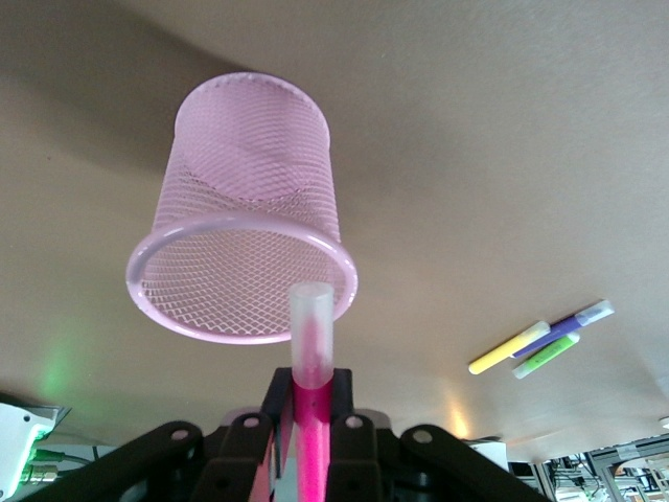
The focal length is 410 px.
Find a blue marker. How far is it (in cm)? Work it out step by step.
Pixel: (602, 309)
Endpoints: (527, 345), (610, 305)
Size in the image = sqrt((610 - 527)^2 + (345 - 305)^2) = 92 px
True size ≈ 10.0 cm
Distance from the camera = focal length * true size / size in the image = 410 * 10.0 / 92 = 44.6 cm
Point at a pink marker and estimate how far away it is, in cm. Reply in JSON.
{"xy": [312, 298], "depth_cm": 13.6}
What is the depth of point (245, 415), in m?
0.121
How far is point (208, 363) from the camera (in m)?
0.453
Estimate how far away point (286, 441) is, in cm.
14.0
